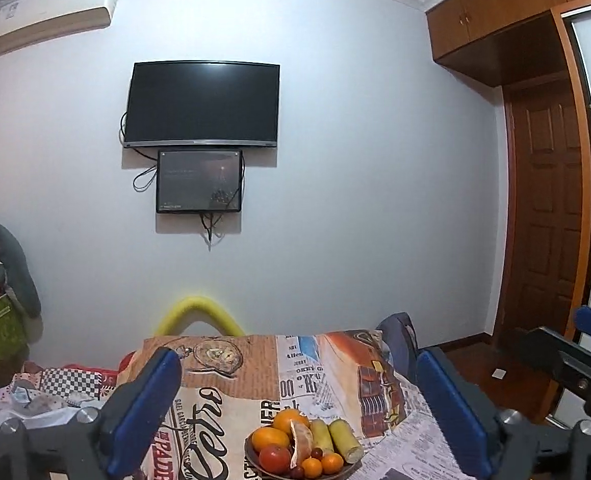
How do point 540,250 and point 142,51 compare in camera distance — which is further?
point 540,250

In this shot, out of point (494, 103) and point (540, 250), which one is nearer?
point (540, 250)

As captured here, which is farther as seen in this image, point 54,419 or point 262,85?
point 262,85

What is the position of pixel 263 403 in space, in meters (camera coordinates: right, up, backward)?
(-0.069, -0.348, -0.602)

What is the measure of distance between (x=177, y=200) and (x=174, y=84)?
56.1cm

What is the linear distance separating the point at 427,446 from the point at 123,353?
4.836 ft

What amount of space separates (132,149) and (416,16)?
199.8 centimetres

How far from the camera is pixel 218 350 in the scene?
0.752 metres

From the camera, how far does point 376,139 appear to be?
165.8cm

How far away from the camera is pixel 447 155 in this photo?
181.9 cm

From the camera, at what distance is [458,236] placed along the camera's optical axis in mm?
1907

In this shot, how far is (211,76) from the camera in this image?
1313mm

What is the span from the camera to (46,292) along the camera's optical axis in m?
1.213

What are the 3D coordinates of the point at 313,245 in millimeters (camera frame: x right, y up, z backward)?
(92, -29, -1612)

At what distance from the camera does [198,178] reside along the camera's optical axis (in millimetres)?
1343

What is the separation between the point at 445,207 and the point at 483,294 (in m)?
0.810

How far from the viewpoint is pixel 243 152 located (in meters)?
1.466

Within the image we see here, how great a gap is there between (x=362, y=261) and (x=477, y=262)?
989 millimetres

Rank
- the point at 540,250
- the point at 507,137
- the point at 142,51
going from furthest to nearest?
the point at 507,137 > the point at 540,250 > the point at 142,51

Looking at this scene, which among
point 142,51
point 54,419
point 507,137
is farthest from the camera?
point 507,137

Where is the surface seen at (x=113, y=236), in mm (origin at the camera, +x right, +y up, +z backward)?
(-864, 30, -1319)

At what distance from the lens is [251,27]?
1.395 m

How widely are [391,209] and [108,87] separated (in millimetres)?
1669
